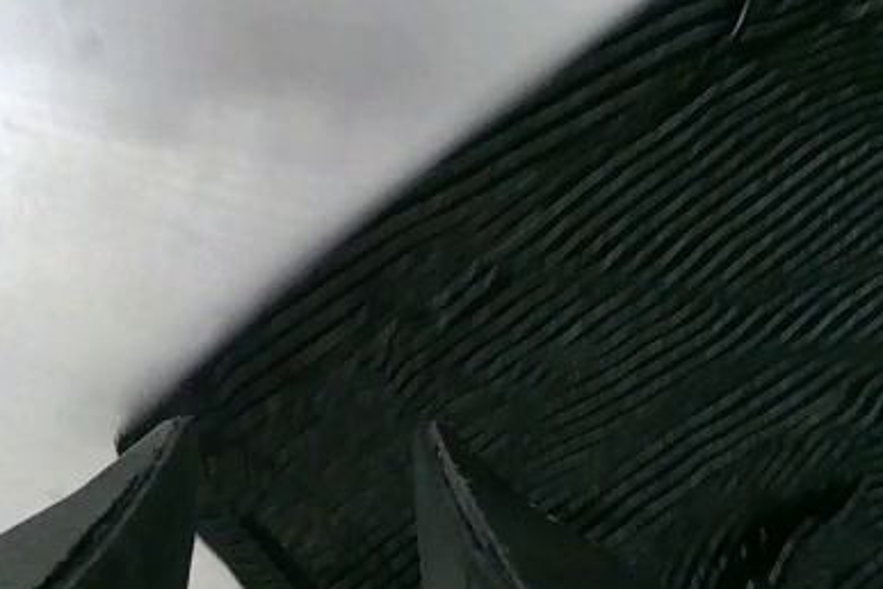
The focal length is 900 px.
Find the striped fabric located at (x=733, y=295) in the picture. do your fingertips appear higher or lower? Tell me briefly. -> In the picture, the fingertips appear lower than the striped fabric located at (x=733, y=295).
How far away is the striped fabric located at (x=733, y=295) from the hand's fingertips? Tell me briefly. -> 14.6 centimetres from the fingertips.
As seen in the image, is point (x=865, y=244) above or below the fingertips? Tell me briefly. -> Point (x=865, y=244) appears above the fingertips in the image.
